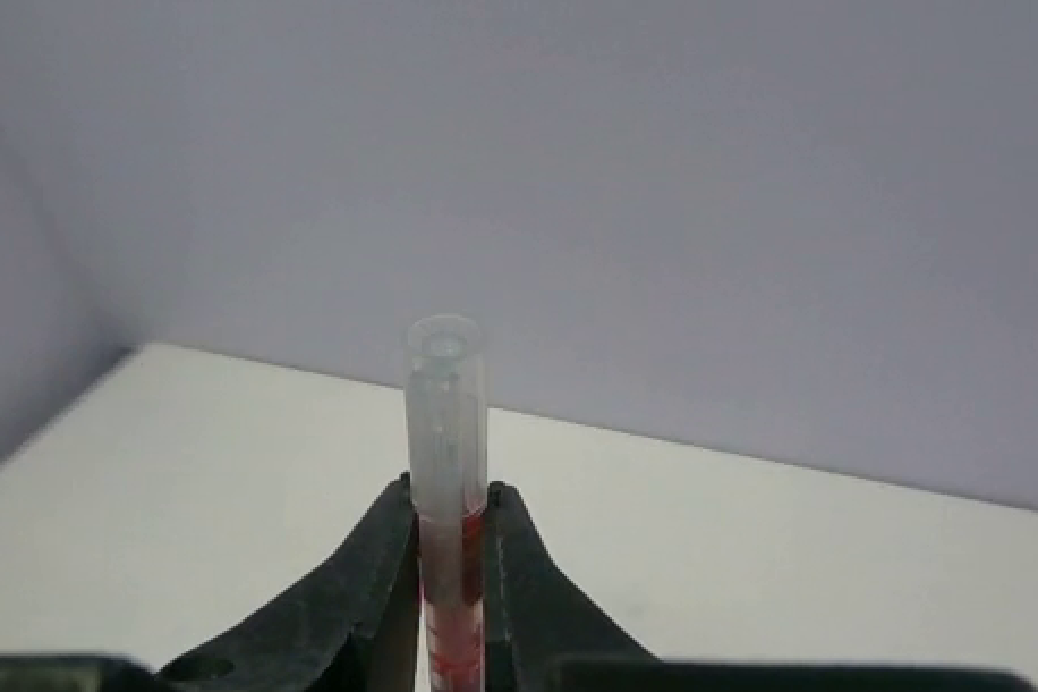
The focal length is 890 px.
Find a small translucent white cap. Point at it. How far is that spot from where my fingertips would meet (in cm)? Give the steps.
Where the fingertips would meet: pixel (451, 507), depth ≈ 14.9 cm
Small translucent white cap: pixel (445, 439), depth ≈ 12.2 cm
Ahead = object depth - fingertip depth = 12.2 - 14.9 = -2.7 cm
Right of the fingertips ≈ 0.0 cm
Down from the fingertips ≈ -1.3 cm
Straight-line distance = √(ahead² + right² + down²) = √((-2.7)² + 0.0² + (-1.3)²) = 3.0 cm
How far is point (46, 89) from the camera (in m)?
0.73
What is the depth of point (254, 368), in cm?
82.2
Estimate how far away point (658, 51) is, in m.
0.46
